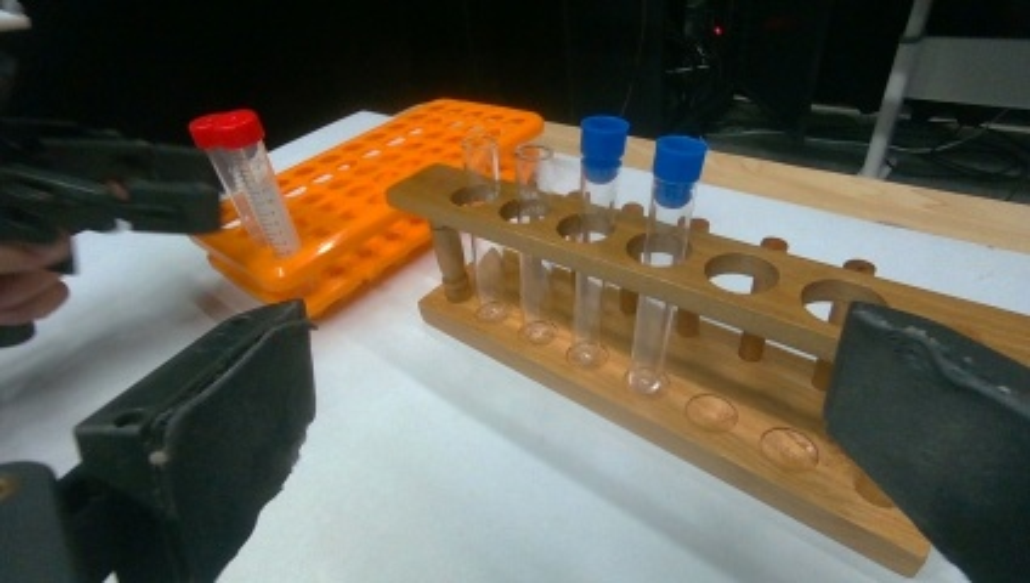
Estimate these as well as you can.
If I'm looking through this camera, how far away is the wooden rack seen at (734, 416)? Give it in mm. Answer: The wooden rack seen at (734, 416) sits about 210 millimetres away.
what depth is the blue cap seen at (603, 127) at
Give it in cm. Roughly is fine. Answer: About 18 centimetres.
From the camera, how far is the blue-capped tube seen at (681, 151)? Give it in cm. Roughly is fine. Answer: The camera is 16 centimetres from the blue-capped tube seen at (681, 151).
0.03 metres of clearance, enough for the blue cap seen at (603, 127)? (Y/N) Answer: Y
